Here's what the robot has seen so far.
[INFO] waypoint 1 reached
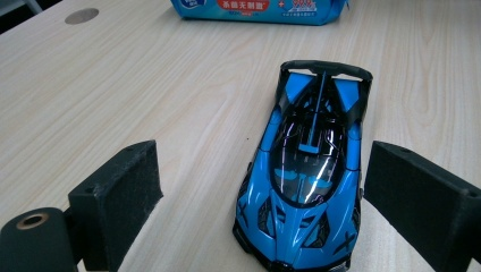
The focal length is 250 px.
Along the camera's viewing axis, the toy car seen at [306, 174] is 0.144m out.
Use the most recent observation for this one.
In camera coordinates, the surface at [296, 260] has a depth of 0.125m.
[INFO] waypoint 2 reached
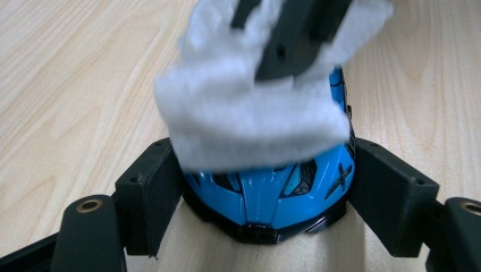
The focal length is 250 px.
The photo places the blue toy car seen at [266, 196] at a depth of 0.079m.
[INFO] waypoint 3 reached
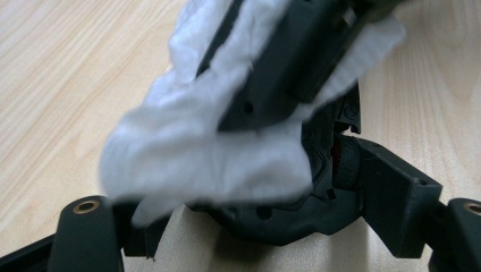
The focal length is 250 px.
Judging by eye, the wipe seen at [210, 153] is 0.063m from the camera.
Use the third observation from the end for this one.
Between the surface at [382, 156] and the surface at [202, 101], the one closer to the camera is the surface at [382, 156].
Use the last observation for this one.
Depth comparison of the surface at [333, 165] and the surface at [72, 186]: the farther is the surface at [72, 186].
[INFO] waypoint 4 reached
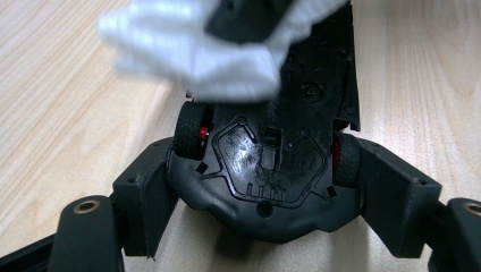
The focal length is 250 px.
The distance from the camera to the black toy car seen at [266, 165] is 0.076m.
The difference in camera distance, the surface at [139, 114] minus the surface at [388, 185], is 0.071m.
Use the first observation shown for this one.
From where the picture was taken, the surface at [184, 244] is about 0.151m away.
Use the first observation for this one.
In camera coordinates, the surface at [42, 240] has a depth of 0.051m.
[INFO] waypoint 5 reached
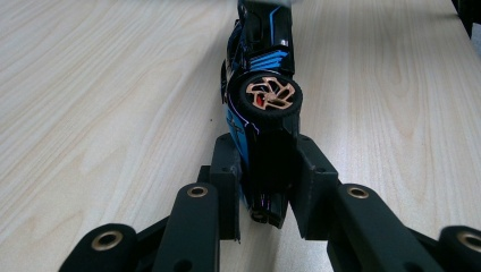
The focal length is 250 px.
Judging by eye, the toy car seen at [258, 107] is 0.068m from the camera.
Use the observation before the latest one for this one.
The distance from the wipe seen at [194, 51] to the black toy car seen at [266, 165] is 0.043m.
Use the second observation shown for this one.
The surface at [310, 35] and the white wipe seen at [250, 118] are 0.029m apart.
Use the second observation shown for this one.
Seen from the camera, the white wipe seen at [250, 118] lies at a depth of 0.067m.
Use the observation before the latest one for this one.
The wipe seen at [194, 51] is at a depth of 0.079m.
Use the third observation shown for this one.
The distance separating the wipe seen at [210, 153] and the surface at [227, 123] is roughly 0.009m.
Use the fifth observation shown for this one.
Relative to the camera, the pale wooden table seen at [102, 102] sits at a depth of 0.172m.
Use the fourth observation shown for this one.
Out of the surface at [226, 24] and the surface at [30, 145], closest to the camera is the surface at [226, 24].
